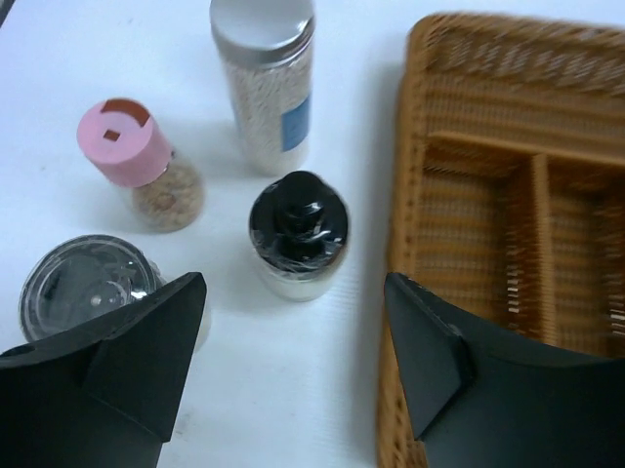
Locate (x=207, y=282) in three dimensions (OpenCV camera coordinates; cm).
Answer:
(-8.0, 3.5, 31.2)

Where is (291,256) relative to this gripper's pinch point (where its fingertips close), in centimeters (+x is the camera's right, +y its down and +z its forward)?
(-0.3, -0.7, 6.5)

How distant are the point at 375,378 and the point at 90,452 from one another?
247 millimetres

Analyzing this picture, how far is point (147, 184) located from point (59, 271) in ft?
0.309

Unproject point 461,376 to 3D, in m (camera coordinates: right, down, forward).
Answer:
(0.031, 0.027, 0.075)

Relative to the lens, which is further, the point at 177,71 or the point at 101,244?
the point at 177,71

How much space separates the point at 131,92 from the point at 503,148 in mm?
336

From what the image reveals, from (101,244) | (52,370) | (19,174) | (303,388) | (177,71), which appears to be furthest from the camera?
(177,71)

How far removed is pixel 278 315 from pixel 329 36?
287 mm

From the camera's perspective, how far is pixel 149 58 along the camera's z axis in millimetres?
377

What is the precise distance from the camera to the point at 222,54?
0.215 metres

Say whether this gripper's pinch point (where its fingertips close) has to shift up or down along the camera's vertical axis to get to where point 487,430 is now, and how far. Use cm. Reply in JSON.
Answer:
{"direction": "down", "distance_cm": 1.7}

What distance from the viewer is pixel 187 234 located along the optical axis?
32.4cm

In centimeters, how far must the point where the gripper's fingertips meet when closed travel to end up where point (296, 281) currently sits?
9.2

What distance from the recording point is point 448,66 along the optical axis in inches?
14.17

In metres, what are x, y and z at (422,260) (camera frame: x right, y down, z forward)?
(0.096, 0.018, 0.313)

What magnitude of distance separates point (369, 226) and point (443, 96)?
150 mm

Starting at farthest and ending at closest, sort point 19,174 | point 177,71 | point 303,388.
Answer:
point 177,71 > point 19,174 > point 303,388

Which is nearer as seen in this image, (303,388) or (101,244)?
(101,244)

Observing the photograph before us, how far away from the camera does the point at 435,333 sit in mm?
91

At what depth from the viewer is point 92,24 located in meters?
0.387

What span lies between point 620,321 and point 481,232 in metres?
0.126

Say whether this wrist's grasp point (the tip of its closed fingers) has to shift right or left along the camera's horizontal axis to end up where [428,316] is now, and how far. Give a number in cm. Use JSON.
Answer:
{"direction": "right", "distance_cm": 3.6}

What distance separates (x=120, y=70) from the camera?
0.371 m

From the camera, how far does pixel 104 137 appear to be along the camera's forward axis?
0.751ft

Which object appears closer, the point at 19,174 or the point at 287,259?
the point at 287,259

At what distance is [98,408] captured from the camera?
0.077m
